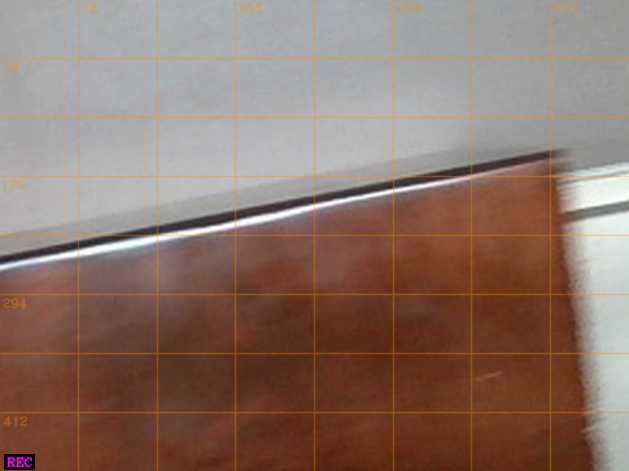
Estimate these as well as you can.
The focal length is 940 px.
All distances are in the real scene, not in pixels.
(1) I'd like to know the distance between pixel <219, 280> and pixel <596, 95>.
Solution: 285 mm
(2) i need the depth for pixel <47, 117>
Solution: Estimated at 503 mm.
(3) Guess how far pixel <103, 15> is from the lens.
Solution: 501 mm.
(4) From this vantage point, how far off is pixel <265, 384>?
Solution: I'd say 306 mm.
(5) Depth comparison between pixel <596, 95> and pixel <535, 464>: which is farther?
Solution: The more distant is pixel <596, 95>.
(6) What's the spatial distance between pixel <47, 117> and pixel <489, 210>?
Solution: Best guess: 286 mm.
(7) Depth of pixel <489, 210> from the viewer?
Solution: Around 305 mm.
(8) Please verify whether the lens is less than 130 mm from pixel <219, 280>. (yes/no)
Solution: No.
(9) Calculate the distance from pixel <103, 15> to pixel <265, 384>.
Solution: Looks like 273 mm.
